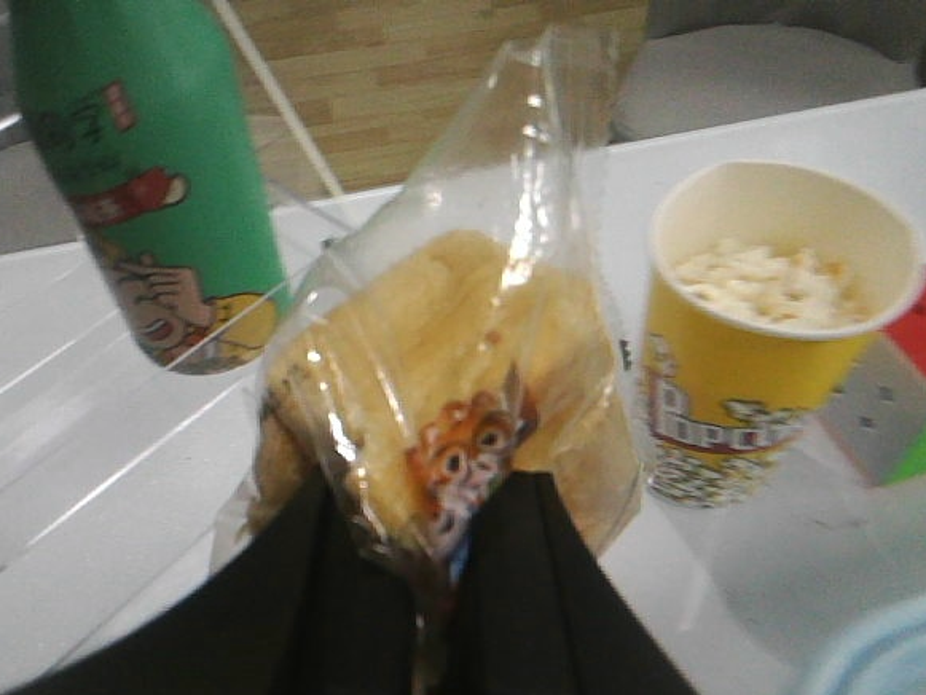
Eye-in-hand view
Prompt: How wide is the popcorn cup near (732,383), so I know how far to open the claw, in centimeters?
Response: Roughly 10.8 cm

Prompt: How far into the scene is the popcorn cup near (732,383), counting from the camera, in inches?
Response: Roughly 14.3 in

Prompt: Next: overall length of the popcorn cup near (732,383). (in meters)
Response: Roughly 0.154 m

